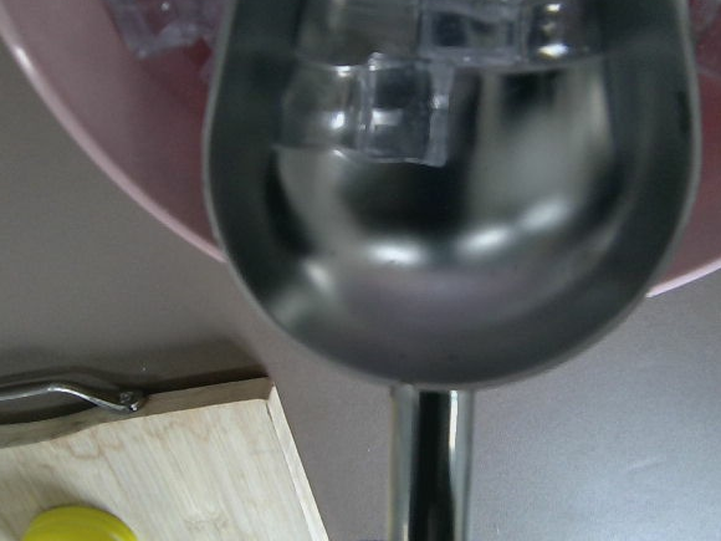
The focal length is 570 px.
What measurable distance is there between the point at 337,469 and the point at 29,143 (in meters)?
0.204

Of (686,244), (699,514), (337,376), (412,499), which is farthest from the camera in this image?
(699,514)

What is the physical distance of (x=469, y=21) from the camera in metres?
0.129

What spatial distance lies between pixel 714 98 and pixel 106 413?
265mm

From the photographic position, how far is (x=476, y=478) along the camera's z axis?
0.299 meters

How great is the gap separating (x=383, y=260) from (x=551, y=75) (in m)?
0.057

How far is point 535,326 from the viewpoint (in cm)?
11.7

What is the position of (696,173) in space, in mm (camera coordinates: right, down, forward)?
(66, -19, 112)

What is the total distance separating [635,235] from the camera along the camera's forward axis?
0.117 meters

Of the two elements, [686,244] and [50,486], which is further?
[50,486]

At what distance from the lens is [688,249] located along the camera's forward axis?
0.139 metres

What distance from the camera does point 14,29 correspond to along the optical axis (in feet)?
0.402

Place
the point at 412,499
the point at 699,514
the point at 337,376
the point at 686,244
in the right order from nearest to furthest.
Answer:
the point at 412,499 < the point at 686,244 < the point at 337,376 < the point at 699,514

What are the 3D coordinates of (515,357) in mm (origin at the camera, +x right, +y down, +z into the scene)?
(31, 17, 114)

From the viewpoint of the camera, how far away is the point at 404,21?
0.131 meters

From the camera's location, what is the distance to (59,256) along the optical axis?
0.242m

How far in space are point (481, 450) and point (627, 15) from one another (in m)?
0.224

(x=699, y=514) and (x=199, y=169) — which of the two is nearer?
(x=199, y=169)

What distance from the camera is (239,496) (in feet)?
0.928

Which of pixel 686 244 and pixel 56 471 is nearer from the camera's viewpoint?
pixel 686 244

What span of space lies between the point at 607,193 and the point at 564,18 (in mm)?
41

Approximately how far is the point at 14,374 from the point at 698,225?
28.4cm

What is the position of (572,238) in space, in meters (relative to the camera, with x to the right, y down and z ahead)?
(0.045, -0.007, 0.122)
